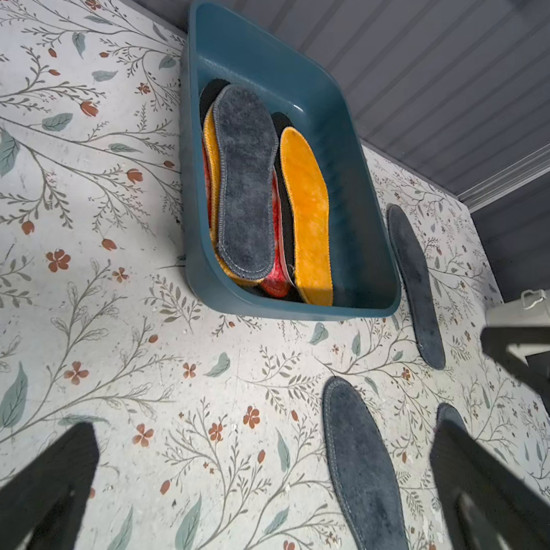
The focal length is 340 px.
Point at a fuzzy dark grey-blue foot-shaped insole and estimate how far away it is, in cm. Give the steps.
Location: (413, 265)
Endpoints: (397, 206), (438, 369)
Span in the image = sqrt((438 - 397)^2 + (369 - 206)^2) = 168 px
Physical span ≈ 25.4 cm
Depth = focal length * physical span / span in the image = 340 * 25.4 / 168 = 51.4 cm
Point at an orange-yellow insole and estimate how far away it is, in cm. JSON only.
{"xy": [305, 183], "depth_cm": 41.5}
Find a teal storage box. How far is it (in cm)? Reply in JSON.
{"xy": [234, 52], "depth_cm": 45.0}
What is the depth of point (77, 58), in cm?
33.8
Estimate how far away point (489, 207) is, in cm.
80.3
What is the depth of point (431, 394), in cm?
44.8
